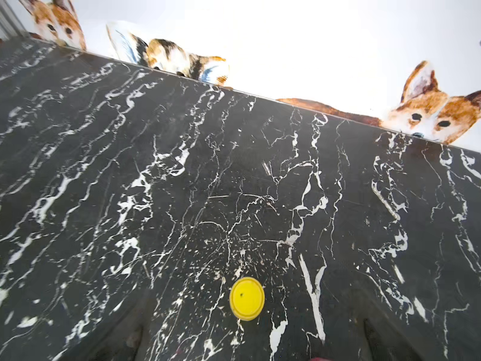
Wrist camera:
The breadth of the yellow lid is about 1.3 in.
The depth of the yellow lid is 7.4 in.
